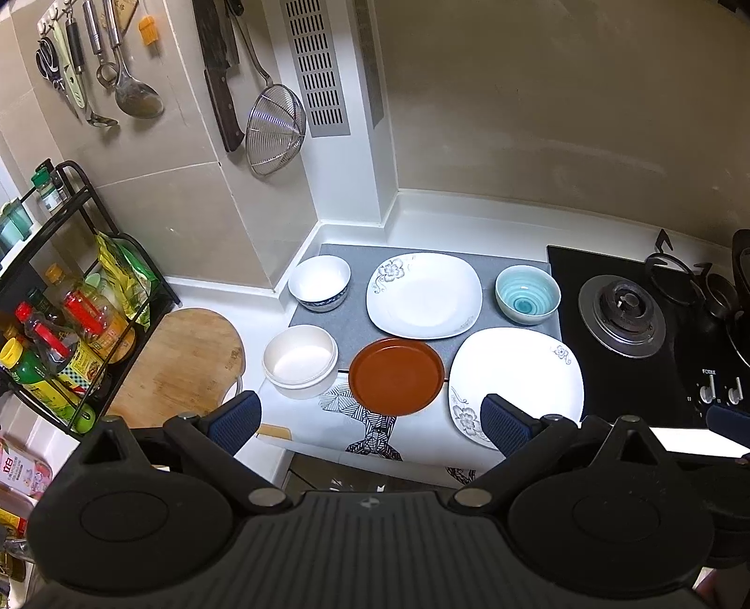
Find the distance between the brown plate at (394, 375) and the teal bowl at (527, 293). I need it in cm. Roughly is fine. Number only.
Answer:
29
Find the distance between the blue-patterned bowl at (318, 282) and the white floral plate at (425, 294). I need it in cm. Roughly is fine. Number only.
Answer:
20
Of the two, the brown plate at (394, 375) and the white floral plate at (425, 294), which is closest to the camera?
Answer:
brown plate
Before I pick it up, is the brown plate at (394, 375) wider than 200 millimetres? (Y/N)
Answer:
N.
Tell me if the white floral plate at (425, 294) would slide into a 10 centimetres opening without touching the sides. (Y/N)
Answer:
N.
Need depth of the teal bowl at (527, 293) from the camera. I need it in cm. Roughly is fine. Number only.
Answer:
60
